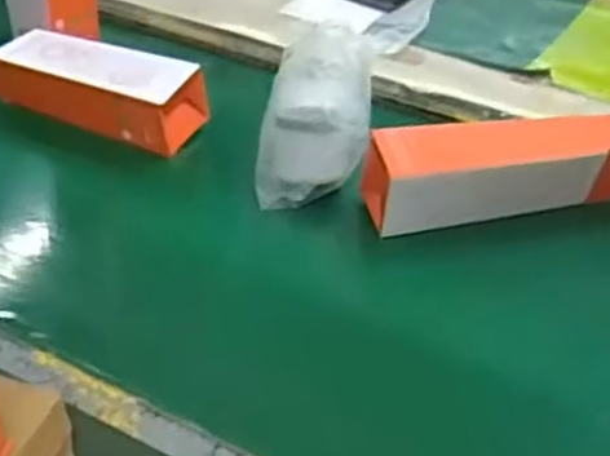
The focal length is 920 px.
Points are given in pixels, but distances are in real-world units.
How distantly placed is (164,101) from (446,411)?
32.7 centimetres

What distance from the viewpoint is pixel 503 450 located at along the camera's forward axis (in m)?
0.576

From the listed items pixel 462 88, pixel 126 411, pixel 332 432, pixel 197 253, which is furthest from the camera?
pixel 462 88

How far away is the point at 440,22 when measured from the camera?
95.1 cm

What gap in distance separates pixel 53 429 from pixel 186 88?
351mm

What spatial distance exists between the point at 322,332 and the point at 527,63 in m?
0.378

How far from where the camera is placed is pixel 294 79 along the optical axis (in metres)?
0.761

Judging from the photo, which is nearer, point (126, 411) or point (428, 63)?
point (126, 411)

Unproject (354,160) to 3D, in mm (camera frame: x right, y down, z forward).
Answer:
(40, -53, 727)

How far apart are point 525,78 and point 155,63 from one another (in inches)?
13.71

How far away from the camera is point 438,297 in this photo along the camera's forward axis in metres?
0.702

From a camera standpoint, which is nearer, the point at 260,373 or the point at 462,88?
the point at 260,373

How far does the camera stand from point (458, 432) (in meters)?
0.596

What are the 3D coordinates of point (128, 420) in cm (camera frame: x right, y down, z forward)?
(-10.3, 11.3, 54.7)

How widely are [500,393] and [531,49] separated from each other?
1.417ft

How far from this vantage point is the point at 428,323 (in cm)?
67.5

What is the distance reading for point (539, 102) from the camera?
0.813 m

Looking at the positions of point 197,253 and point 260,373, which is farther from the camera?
point 197,253

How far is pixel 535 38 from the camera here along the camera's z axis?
3.056 ft

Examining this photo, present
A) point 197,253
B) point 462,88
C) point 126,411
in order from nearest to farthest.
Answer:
point 126,411 < point 197,253 < point 462,88

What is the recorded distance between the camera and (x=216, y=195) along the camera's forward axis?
29.72 inches

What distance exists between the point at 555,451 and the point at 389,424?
113mm

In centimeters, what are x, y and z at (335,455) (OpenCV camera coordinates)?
(2.0, 15.1, 61.6)
